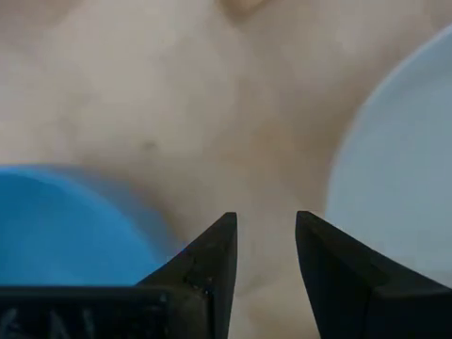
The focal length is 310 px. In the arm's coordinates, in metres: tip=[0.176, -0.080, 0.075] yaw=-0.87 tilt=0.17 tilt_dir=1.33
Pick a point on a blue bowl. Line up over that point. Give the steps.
Blue bowl: at (27, 235)
Where the gripper would land: (266, 170)
Gap right in the image ≈ -0.159 m
Gap up in the image ≈ -0.046 m
Image right, in the arm's axes = (cos(yaw), sin(yaw)) = (cos(-0.87), sin(-0.87)) = (0.645, -0.764)
Image up, in the arm's axes = (-sin(yaw), cos(yaw)) = (0.764, 0.645)
Move = gap right · image right + gap up · image up = -0.159 · (0.645, -0.764) + (-0.046) · (0.764, 0.645) = (-0.138, 0.092) m
Target = tip + move = (0.176, -0.080) + (-0.138, 0.092) = (0.038, 0.012) m
Length of the move = √((-0.138)² + 0.092²) = 0.166 m
Lined up already (within 0.02 m)? 0.166 ≥ 0.02, so no
